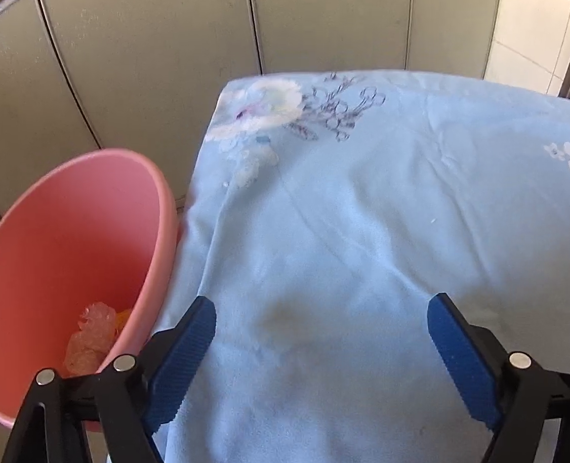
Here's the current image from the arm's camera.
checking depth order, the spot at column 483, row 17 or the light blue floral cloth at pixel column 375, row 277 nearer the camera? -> light blue floral cloth at pixel column 375, row 277
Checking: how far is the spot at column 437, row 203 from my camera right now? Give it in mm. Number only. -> 166
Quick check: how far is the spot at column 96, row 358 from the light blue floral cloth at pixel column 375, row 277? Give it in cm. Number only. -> 25.6
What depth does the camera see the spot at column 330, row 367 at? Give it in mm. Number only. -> 123
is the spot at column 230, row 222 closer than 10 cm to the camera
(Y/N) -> N
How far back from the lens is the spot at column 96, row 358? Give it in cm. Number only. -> 23.4
